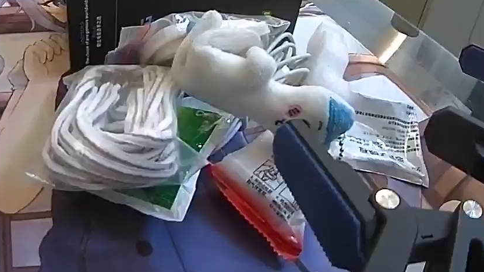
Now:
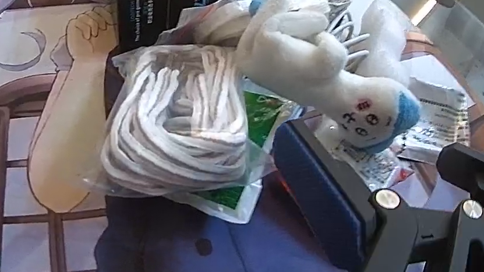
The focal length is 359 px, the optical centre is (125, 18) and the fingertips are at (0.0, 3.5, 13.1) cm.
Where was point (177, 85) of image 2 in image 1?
[119, 97]
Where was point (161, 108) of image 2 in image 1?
[99, 113]
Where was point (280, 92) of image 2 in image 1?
[216, 105]
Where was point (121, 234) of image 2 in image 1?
[64, 233]
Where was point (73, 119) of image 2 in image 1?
[25, 132]
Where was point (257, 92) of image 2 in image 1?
[196, 107]
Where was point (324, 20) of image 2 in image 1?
[255, 36]
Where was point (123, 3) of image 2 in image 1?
[74, 27]
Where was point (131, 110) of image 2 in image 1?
[71, 114]
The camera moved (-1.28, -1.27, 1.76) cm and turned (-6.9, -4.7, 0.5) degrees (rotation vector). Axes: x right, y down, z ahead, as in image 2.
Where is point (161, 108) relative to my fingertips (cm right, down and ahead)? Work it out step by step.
Same point in image 1: (99, 113)
Lens distortion: small
With the camera's turn undone = (99, 113) rotated by (6.9, 4.7, -0.5) degrees = (129, 68)
Shift in y = 68 - 108 = -40 px
Pixels from centre = 68 - 18 = 50 px
Depth = (focal length * move down - pixels from centre * move ahead) / shift = (359 * (-1.27) - 50 * 1.76) / (-40) = (-455.93 - 88) / (-40) = -543.93 / (-40) = 13.6 cm
Right of the camera = (x - centre x) * depth / focal length = (161 - 125) * 13.6 / 359 = 1.4 cm
Down from the camera = (y - centre y) * depth / focal length = (108 - 18) * 13.6 / 359 = 3.4 cm
Offset = (right, down, depth) - fingertips = (1.4, 3.4, 13.6) - (0.0, 3.5, 13.1) = (1.4, -0.1, 0.5) cm
Is that point where the fingertips would close? maybe
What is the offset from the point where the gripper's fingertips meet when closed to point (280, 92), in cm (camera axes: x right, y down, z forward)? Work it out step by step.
Same point in image 1: (216, 105)
Lens distortion: too large to triangulate
Depth by eye ≈ 14.3 cm
Right of the camera ≈ 6.8 cm
Down from the camera ≈ 3.2 cm
Offset = (right, down, depth) - fingertips = (6.8, 3.2, 14.3) - (0.0, 3.5, 13.1) = (6.8, -0.3, 1.2) cm
Is that point where the fingertips would close? no
